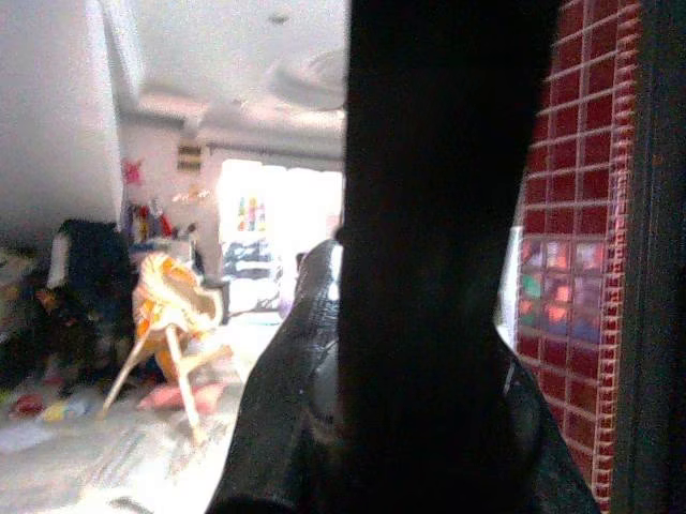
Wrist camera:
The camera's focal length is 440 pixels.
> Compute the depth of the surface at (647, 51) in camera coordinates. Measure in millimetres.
about 530 millimetres
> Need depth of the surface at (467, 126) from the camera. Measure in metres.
about 0.061 metres
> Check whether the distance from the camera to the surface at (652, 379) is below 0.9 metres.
yep
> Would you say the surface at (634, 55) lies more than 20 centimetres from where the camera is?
yep
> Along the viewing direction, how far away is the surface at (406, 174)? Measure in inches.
about 2.5 inches
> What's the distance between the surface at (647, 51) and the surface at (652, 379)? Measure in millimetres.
about 415 millimetres
